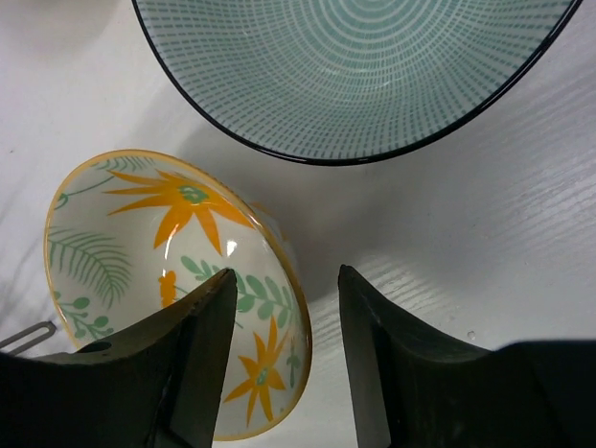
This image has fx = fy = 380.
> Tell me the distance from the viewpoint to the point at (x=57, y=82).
19.6 centimetres
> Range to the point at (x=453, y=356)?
6.2 centimetres
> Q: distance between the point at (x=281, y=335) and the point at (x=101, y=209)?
9.3 centimetres
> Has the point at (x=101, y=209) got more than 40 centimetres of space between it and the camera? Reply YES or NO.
NO
